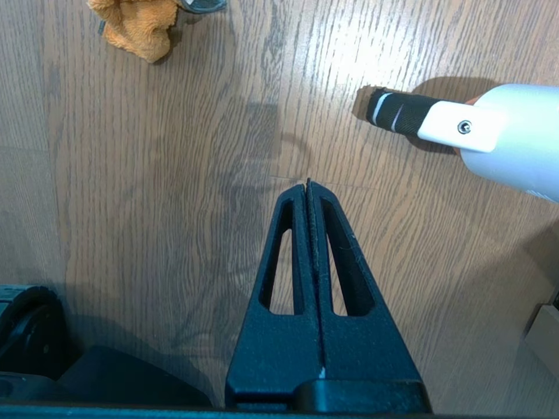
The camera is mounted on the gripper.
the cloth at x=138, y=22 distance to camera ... 31 centimeters
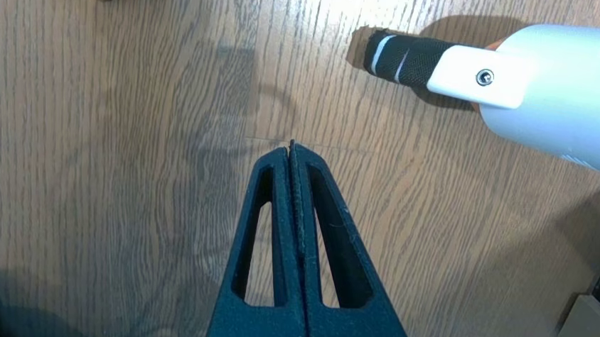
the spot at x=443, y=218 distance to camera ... 46 centimeters
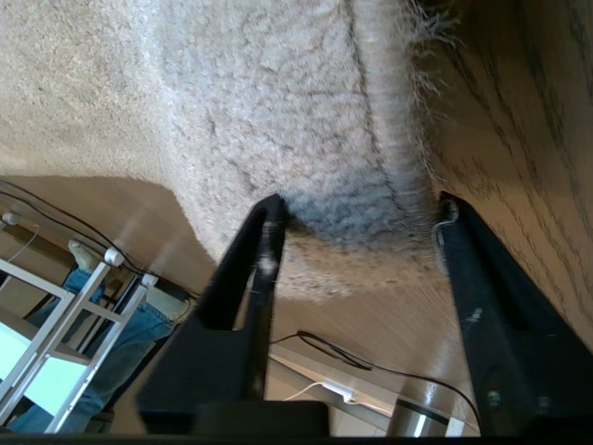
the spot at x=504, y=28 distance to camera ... 13 centimeters
